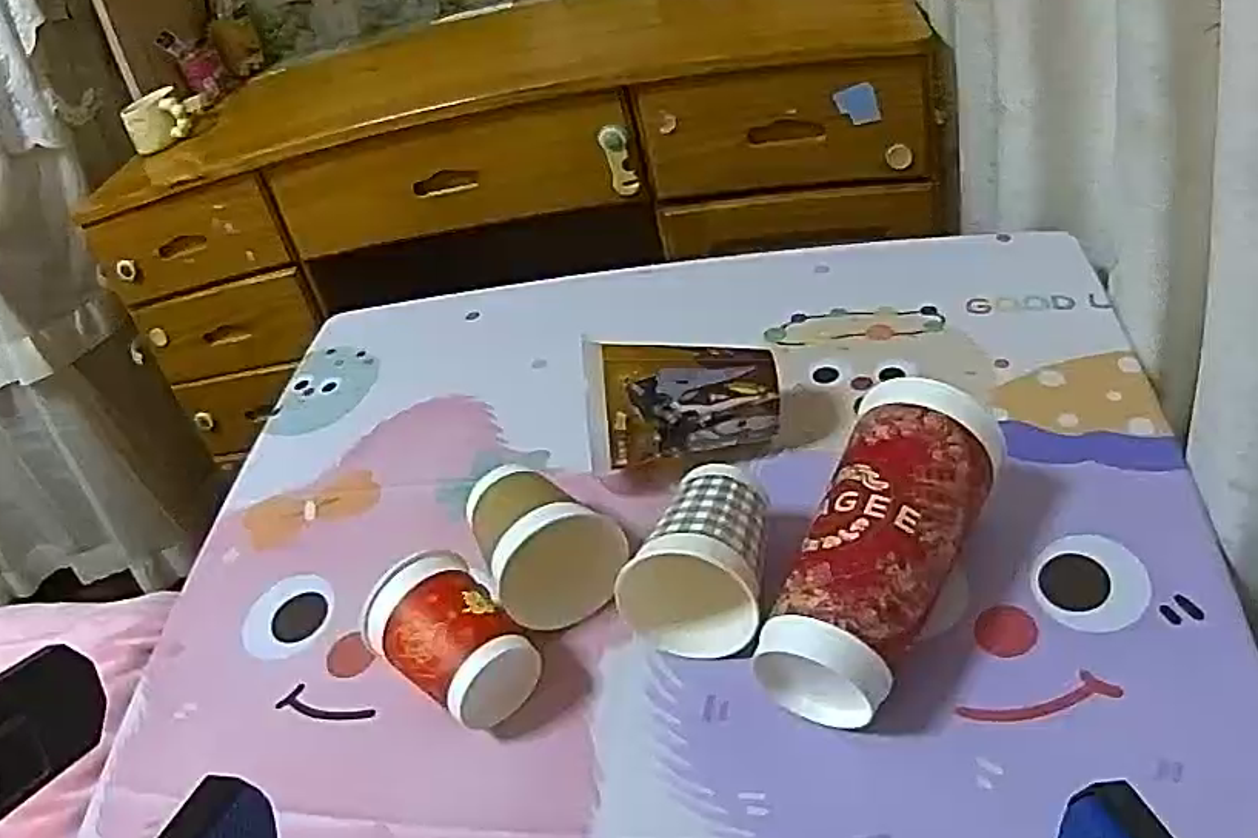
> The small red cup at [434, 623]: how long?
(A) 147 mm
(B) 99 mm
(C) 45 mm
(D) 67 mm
B
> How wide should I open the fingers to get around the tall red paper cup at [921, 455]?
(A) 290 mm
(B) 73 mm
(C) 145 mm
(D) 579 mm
B
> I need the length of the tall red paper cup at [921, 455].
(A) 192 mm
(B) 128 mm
A
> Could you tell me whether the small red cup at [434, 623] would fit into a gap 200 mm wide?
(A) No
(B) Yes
B
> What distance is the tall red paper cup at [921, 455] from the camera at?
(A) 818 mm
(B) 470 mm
B
